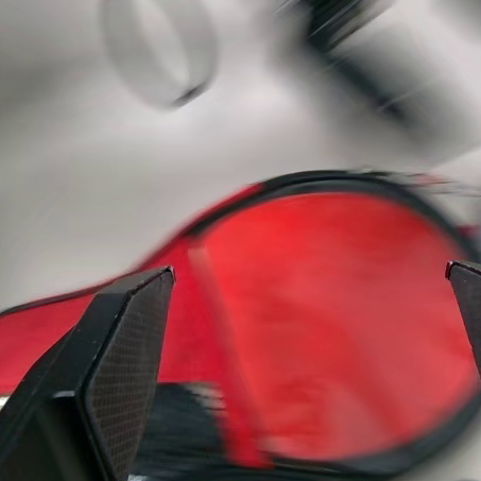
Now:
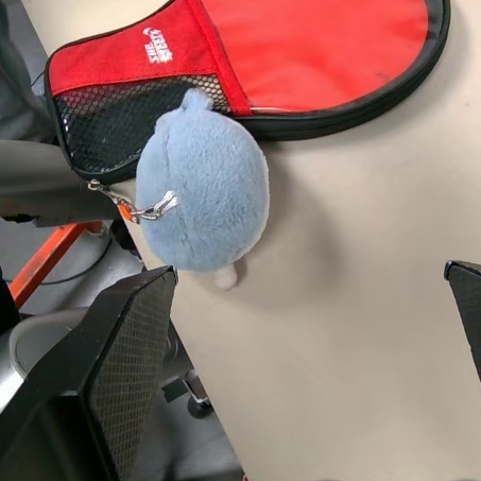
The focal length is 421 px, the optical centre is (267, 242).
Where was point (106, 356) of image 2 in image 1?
on the gripper
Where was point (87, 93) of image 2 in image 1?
hidden
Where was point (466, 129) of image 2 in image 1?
out of view
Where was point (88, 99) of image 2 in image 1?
hidden
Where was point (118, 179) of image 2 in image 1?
out of view
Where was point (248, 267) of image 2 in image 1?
out of view
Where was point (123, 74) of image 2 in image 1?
hidden
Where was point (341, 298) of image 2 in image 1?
out of view
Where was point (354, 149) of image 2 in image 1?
out of view
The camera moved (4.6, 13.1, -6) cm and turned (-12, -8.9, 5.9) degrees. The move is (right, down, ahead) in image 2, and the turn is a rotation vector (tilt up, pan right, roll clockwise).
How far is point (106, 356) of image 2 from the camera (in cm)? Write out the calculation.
Same point in image 1: it moves with the camera, so can't triangulate
Depth ≈ 6.5 cm
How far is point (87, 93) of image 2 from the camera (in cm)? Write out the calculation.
Same point in image 1: hidden, so can't triangulate
Depth ≈ 26.6 cm
